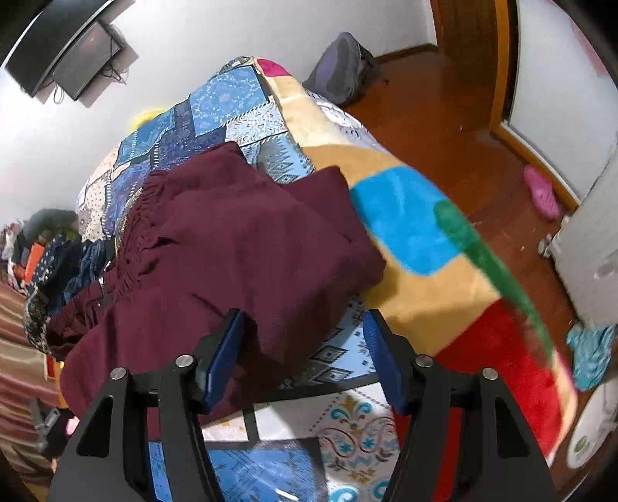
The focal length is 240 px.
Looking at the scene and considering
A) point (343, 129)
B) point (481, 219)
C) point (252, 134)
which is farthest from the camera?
point (481, 219)

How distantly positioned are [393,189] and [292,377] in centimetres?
17.1

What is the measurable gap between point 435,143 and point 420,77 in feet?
2.271

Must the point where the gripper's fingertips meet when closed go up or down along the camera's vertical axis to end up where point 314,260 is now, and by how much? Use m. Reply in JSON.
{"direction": "up", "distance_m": 0.034}

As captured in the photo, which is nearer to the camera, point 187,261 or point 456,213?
point 187,261

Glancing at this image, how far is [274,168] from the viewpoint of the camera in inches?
9.00

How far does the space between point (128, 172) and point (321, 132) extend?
1.642 feet

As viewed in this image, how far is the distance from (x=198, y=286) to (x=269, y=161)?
159 millimetres

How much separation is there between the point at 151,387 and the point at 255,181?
14.2 centimetres

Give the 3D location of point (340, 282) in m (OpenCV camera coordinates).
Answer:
(0.020, 0.014, 0.122)

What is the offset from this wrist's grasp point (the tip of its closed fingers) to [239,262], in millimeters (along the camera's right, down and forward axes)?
(-35, -33, 0)

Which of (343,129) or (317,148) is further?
(343,129)

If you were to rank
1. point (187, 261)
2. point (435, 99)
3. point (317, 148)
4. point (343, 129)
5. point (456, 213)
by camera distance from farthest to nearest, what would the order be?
point (435, 99), point (343, 129), point (317, 148), point (456, 213), point (187, 261)

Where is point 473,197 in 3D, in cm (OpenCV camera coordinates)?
(62.2, -21.3, 67.9)

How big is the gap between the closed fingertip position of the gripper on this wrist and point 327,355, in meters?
0.031

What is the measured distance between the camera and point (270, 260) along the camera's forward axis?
0.413 feet

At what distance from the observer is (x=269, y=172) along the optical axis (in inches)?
8.92

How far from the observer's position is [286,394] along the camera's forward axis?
0.419ft

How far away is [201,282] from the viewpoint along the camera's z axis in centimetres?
13.7

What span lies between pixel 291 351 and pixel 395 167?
195mm

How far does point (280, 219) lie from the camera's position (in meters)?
0.131

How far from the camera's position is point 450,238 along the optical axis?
0.504 ft

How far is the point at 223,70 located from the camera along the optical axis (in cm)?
51.5

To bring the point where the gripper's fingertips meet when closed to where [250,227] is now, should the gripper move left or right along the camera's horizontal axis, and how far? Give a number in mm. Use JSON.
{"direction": "left", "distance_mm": 30}

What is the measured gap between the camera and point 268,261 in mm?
126

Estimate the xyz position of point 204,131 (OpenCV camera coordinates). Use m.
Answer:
(-0.230, -0.297, 0.476)

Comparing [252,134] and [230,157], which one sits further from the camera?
[252,134]
